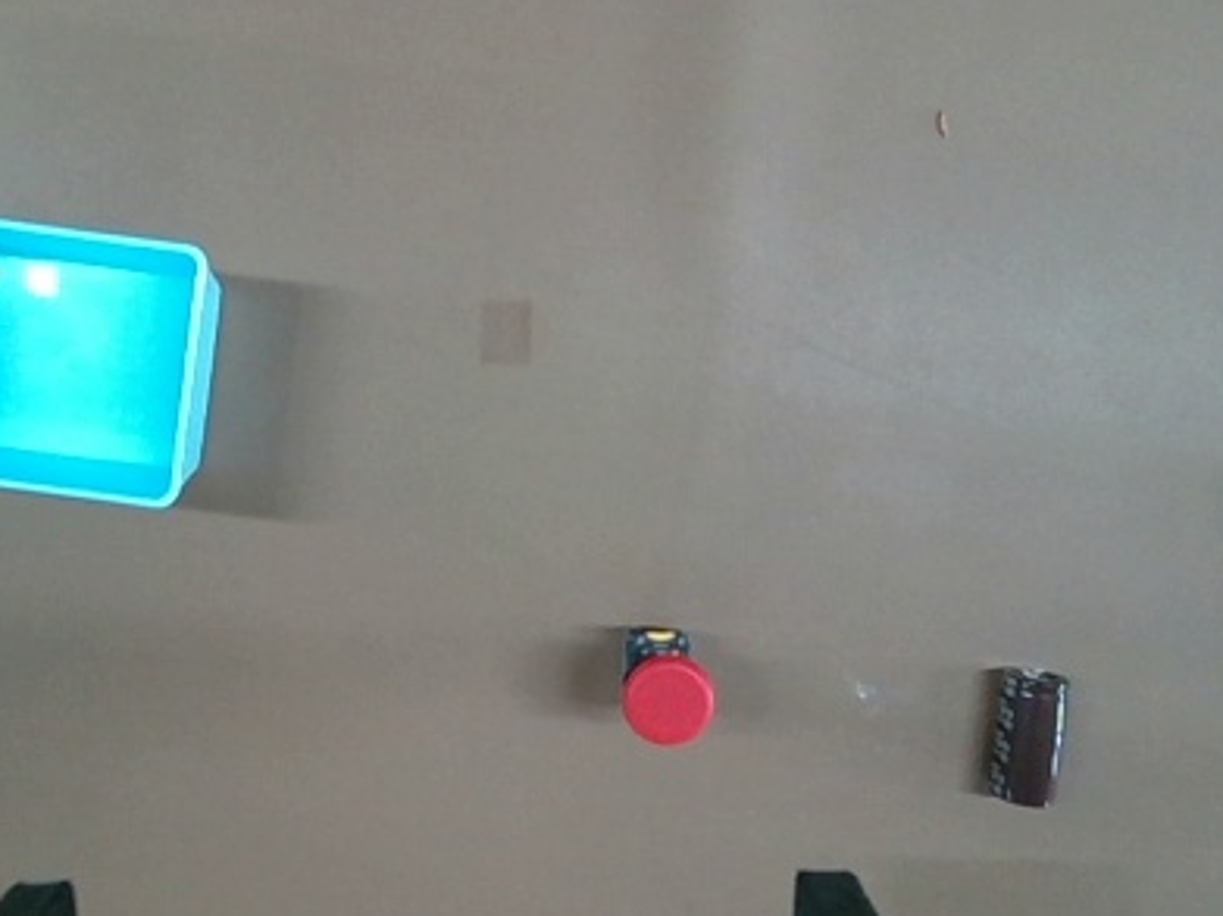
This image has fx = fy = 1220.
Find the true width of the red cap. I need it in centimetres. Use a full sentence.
To grasp the red cap, the gripper must open about 3.8 centimeters.

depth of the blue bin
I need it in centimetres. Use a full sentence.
The blue bin lies at roughly 55.8 centimeters from the camera.

